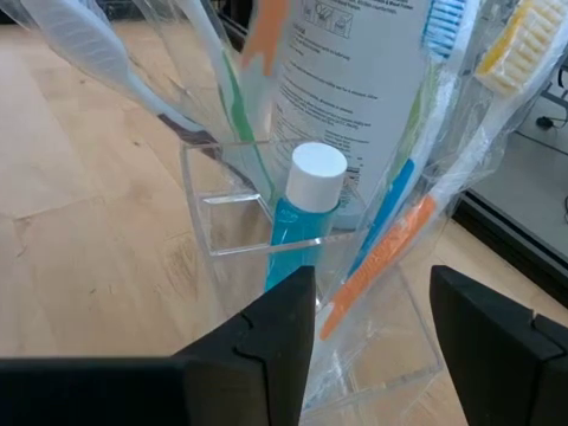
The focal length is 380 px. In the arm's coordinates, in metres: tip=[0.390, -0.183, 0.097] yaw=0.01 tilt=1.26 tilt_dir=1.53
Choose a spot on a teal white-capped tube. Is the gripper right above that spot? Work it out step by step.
Teal white-capped tube: pixel (305, 213)
Going straight down, the gripper lands at: (329, 418)
Offset right in the picture ≈ -0.021 m
Offset up in the picture ≈ 0.049 m
Picture right, in the arm's axes = (cos(yaw), sin(yaw)) = (cos(0.01), sin(0.01)) = (1.000, 0.010)
Picture up, in the arm's axes = (-sin(yaw), cos(yaw)) = (-0.010, 1.000)
Move = offset right × picture right + offset up × picture up = -0.021 × (1.000, 0.010) + 0.049 × (-0.010, 1.000) = (-0.021, 0.049) m
Goal = tip + move = (0.390, -0.183) + (-0.021, 0.049) = (0.369, -0.134) m
Length of the move = √((-0.021)² + 0.049²) = 0.053 m
Lined up (within 0.02 m)? 0.053 ≥ 0.02, so no
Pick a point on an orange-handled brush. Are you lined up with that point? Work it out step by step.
Orange-handled brush: pixel (387, 244)
Going straight down, the gripper lands at: (329, 418)
Offset right in the picture ≈ 0.008 m
Offset up in the picture ≈ 0.025 m
Picture right, in the arm's axes = (cos(yaw), sin(yaw)) = (cos(0.01), sin(0.01)) = (1.000, 0.010)
Picture up, in the arm's axes = (-sin(yaw), cos(yaw)) = (-0.010, 1.000)
Move = offset right × picture right + offset up × picture up = 0.008 × (1.000, 0.010) + 0.025 × (-0.010, 1.000) = (0.008, 0.025) m
Goal = tip + move = (0.390, -0.183) + (0.008, 0.025) = (0.398, -0.158) m
Length of the move = √(0.008² + 0.025²) = 0.026 m
Lined up (within 0.02 m)? 0.026 ≥ 0.02, so no
